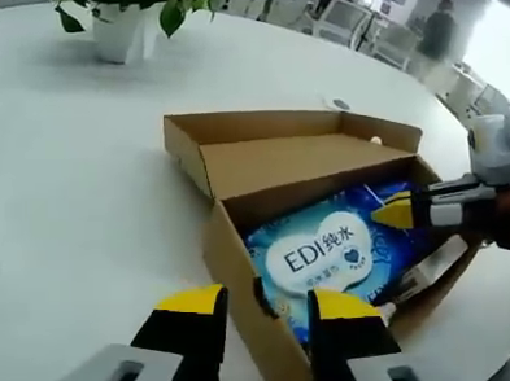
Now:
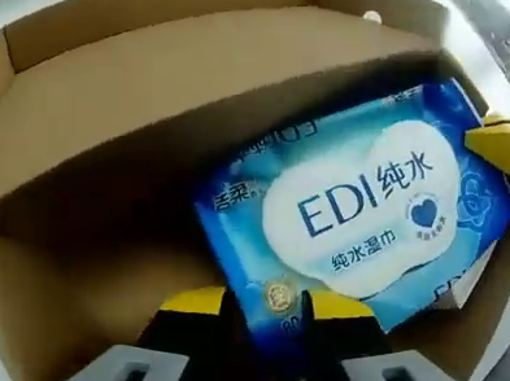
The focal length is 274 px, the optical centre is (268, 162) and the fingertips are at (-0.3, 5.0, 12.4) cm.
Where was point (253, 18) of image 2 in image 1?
[301, 142]
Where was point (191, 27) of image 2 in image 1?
[260, 146]
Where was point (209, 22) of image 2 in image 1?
[273, 144]
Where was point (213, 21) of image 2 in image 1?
[276, 143]
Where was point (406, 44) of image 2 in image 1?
[395, 156]
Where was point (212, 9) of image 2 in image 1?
[281, 134]
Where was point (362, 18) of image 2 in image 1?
[370, 142]
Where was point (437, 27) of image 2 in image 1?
[415, 144]
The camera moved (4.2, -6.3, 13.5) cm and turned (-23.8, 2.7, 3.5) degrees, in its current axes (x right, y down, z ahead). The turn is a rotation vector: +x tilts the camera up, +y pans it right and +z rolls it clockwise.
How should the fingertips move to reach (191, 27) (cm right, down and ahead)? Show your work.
Same point in image 1: (260, 146)
Lens distortion: too large to triangulate
Estimated depth ~ 16.1 cm
Right of the camera ~ -5.1 cm
Down from the camera ~ -9.0 cm
From the fingertips = (right, down, depth) - fingertips = (-5.1, -9.0, 16.1) - (-0.3, 5.0, 12.4) = (-4.8, -14.0, 3.7) cm
Between the fingers? no
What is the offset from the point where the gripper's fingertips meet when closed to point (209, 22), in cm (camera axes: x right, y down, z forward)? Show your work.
Same point in image 1: (273, 144)
Lens distortion: too large to triangulate
Estimated depth ~ 17.5 cm
Right of the camera ~ -4.2 cm
Down from the camera ~ -10.1 cm
From the fingertips = (right, down, depth) - fingertips = (-4.2, -10.1, 17.5) - (-0.3, 5.0, 12.4) = (-3.9, -15.1, 5.1) cm
Between the fingers? no
